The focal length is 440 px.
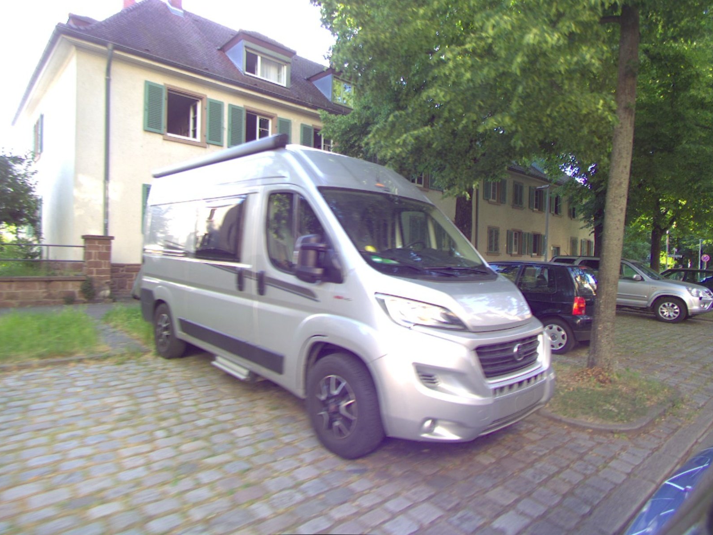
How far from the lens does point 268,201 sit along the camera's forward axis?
4028mm

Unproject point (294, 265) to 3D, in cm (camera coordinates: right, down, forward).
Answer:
(-50, -1, 350)

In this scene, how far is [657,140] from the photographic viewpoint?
1308 centimetres

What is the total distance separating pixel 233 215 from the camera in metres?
7.30

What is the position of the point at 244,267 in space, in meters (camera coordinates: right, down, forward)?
(-1.07, 0.00, 4.15)

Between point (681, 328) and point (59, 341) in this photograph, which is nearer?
point (59, 341)

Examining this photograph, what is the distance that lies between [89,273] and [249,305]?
7653 millimetres

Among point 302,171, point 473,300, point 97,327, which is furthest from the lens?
point 97,327

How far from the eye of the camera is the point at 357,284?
10.4 ft

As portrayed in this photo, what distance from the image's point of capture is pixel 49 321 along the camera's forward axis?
6.46m

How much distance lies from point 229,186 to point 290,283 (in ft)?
4.93

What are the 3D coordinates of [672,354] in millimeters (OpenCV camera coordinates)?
(5175, 1369, 7719)

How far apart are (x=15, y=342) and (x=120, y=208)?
8824 mm

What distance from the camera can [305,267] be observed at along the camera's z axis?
11.0 ft

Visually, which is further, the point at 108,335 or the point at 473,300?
the point at 108,335

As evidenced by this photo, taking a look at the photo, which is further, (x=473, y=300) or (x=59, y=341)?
(x=59, y=341)

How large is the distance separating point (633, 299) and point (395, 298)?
489 inches

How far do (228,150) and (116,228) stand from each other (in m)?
9.13

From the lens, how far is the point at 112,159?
11459 mm

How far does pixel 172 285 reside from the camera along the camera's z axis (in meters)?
5.44

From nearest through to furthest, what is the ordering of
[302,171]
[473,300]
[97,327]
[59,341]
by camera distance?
[473,300], [302,171], [59,341], [97,327]

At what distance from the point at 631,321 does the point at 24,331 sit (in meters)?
12.8

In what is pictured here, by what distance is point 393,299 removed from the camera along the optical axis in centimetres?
316
